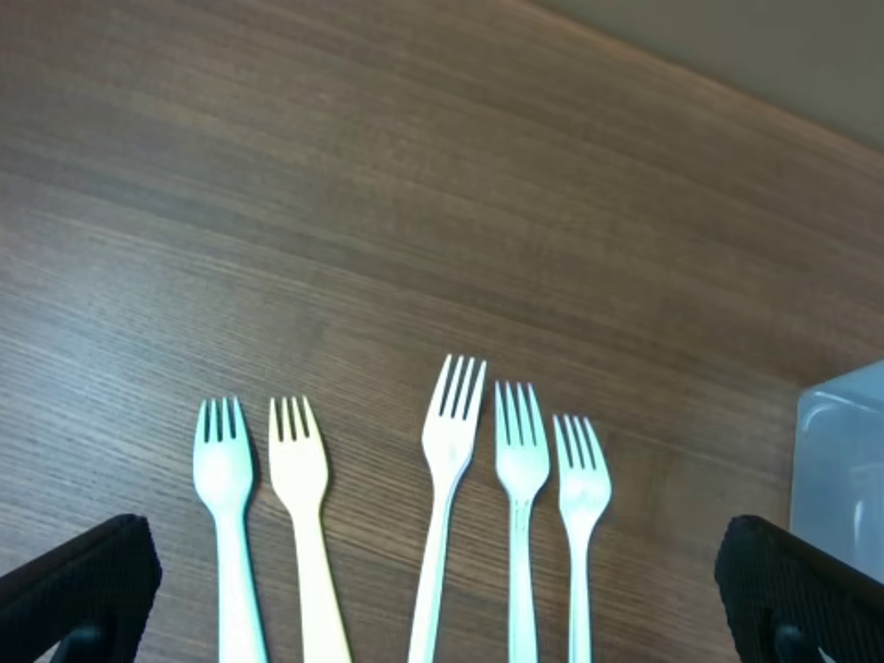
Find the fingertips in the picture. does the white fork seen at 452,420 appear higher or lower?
higher
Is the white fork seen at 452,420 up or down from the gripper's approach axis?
down
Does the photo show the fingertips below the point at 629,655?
no
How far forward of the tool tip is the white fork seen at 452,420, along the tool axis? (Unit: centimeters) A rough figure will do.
19 cm
